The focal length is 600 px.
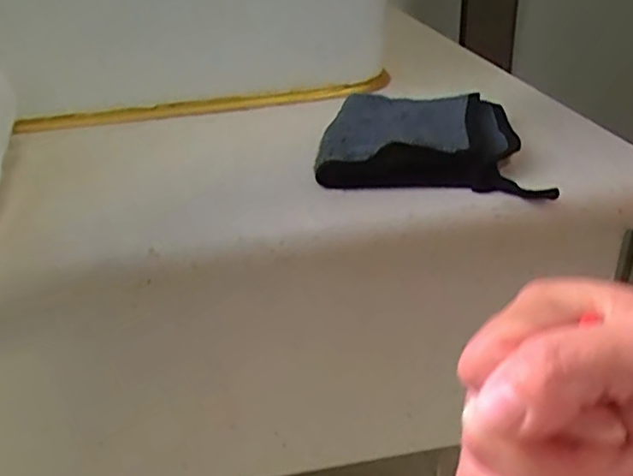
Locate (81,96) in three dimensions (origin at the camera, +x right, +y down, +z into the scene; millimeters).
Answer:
(-155, -93, 392)

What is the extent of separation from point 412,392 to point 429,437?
41mm

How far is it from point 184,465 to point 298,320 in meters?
0.129

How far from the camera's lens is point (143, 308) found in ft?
0.969

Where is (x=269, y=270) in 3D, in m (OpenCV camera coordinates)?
(-0.024, 0.016, 0.304)

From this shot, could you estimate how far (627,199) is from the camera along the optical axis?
0.311 metres

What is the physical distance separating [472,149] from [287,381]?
0.175 metres

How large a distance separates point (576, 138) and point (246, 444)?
0.904 feet

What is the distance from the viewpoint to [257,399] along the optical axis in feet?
1.201

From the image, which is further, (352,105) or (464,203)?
(352,105)

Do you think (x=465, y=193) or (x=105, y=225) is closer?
(x=465, y=193)

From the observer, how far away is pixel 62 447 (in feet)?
1.163

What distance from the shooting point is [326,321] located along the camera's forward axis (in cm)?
34.5

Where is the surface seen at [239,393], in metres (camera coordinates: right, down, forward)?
(-0.046, 0.094, 0.359)

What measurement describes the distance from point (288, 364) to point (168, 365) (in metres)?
0.071

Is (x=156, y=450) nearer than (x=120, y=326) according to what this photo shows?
No

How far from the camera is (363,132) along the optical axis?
1.229 feet

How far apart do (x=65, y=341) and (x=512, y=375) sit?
0.229m

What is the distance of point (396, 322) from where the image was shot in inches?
14.07

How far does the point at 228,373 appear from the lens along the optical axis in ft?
1.143

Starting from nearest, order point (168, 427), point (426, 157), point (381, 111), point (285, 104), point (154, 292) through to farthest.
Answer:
1. point (154, 292)
2. point (426, 157)
3. point (168, 427)
4. point (381, 111)
5. point (285, 104)

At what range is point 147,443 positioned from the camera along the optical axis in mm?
363

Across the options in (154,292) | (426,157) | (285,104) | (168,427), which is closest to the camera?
(154,292)
